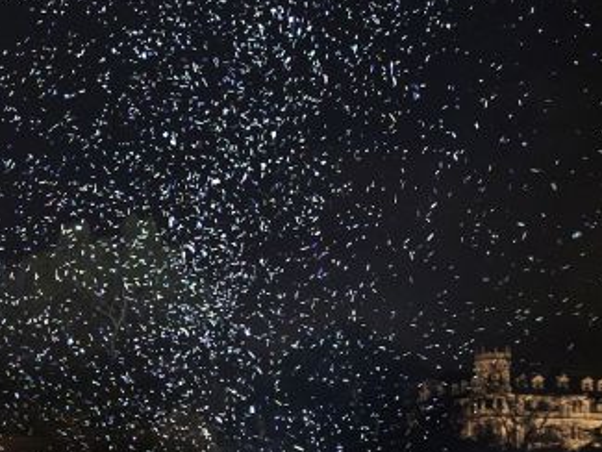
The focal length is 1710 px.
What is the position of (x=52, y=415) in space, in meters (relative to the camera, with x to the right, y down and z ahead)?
(-11.06, 8.50, 75.98)

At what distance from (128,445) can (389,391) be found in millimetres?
12549

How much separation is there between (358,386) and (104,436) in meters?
13.6

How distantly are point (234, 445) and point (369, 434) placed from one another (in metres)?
5.04

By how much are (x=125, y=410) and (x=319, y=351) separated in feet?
31.3

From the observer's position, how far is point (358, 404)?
65092mm

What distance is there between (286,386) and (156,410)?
5.77m

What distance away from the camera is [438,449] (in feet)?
218

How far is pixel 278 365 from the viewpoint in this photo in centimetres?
6440

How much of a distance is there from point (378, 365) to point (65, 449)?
715 inches

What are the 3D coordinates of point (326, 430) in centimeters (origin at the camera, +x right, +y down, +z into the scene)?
(94, 760, 6419)

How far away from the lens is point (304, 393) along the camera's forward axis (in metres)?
65.0

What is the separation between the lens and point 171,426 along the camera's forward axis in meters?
68.3

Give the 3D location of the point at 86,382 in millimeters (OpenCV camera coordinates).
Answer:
(-8781, 6431, 69792)

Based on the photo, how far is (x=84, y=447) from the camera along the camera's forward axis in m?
74.7

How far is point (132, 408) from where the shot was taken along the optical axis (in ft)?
227

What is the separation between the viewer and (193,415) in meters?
66.5

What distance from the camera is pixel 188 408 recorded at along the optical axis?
6622cm
